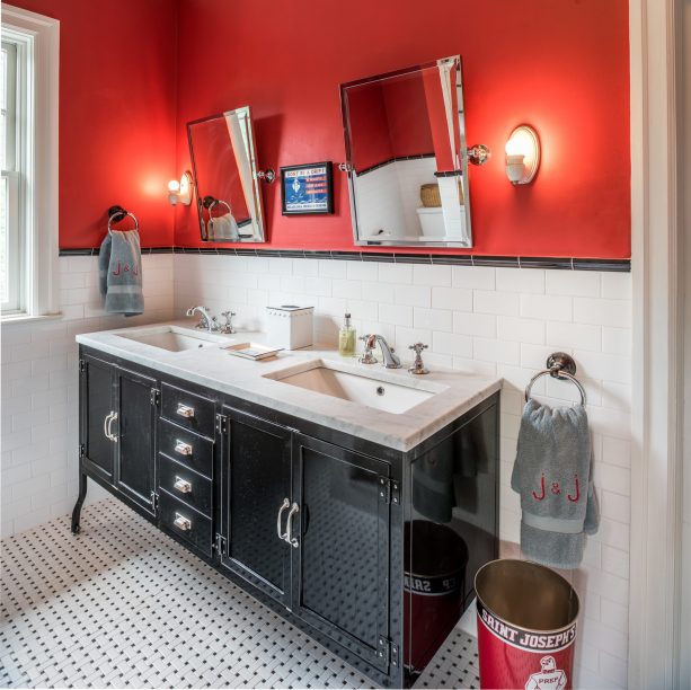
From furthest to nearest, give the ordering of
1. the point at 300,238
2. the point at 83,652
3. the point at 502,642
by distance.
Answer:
the point at 300,238, the point at 83,652, the point at 502,642

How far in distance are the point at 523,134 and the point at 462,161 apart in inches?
9.6

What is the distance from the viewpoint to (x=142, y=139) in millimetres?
3217

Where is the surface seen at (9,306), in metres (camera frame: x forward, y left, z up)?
(2.82, 1.78, 0.21)

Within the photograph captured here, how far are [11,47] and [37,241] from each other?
0.97 metres

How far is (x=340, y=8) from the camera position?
2.43 m

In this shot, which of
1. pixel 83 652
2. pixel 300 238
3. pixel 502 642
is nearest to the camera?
pixel 502 642

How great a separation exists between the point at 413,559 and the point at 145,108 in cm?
298

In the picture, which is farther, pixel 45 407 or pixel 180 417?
pixel 45 407

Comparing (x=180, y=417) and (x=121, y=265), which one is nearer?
(x=180, y=417)

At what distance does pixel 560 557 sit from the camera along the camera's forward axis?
5.90 ft

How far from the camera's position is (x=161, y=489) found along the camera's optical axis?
2404 millimetres

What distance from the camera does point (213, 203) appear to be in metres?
3.14

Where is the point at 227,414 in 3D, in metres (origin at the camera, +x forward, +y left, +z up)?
(2.04, 0.45, -0.27)

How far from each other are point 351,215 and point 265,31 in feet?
3.79

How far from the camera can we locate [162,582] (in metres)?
2.48

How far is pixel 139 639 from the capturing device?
2129 millimetres

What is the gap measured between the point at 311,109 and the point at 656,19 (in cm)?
150

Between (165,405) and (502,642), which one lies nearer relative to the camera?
(502,642)

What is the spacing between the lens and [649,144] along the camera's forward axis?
1646 mm

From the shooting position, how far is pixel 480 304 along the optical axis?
2113 mm

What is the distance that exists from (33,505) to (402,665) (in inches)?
92.0

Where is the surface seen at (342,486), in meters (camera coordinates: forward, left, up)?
(1.70, 0.01, -0.45)
